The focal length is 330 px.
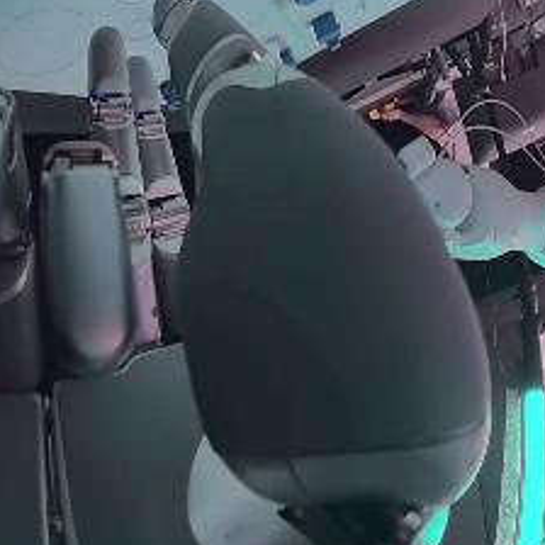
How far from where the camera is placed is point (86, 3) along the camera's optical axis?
0.124 metres

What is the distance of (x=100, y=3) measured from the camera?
12.9 cm

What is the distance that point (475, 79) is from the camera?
751 mm

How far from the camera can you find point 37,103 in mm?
205

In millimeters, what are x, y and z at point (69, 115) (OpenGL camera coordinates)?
(-193, 110, -253)

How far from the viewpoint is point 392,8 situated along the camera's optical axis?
0.309 m

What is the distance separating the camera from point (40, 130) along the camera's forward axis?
25.1 centimetres

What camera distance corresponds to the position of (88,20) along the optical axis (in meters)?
0.138

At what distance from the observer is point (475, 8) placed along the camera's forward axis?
0.466 meters

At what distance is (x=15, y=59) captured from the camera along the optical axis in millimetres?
136
